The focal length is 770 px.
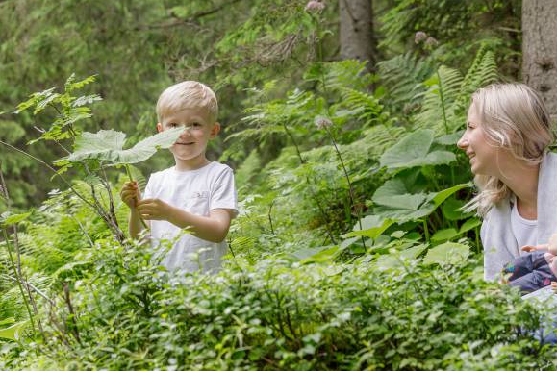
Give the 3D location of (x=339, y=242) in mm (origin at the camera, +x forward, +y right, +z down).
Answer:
(5081, 392, 373)

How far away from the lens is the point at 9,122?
1523 cm

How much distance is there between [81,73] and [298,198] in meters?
5.36

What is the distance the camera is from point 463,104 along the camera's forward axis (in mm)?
5530

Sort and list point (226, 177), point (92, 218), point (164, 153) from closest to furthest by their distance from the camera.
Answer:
point (226, 177) → point (92, 218) → point (164, 153)

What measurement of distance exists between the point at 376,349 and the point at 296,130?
11.6 ft

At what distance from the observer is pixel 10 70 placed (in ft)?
32.8

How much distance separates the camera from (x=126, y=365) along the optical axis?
2.42m

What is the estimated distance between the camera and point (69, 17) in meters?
9.12

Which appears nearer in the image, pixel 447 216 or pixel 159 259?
pixel 159 259

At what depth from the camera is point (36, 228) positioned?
6.49 metres

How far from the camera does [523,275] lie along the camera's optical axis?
124 inches

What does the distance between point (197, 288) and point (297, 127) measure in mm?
3883

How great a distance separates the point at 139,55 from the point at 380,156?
477cm

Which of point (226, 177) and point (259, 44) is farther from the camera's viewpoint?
point (259, 44)

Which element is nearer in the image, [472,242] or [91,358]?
[91,358]

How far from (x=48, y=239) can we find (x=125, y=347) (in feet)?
12.8

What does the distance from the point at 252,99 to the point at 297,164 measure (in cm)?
77

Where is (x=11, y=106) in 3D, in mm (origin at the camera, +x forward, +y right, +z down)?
(15833, -5666, -1680)

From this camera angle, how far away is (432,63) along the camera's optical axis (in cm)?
707

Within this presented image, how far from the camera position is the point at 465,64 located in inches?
293

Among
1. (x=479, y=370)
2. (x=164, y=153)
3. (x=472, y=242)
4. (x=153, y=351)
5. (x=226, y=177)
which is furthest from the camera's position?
(x=164, y=153)

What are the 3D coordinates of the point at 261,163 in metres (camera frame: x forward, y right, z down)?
(9.90, -0.23, -0.28)
